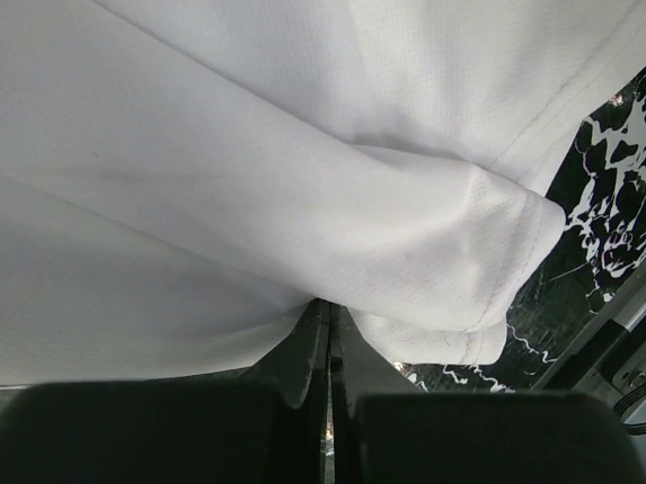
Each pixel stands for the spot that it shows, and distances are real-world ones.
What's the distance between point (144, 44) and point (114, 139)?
2.1 centimeters.
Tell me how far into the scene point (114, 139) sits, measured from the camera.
9.9 centimeters.
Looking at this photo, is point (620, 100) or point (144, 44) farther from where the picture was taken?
Point (620, 100).
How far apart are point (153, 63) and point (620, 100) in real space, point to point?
17.4 centimeters.
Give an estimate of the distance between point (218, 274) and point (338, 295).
3.6 centimeters.
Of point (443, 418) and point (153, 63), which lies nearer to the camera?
Point (443, 418).
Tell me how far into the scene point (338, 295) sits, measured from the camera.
13.2 centimeters.
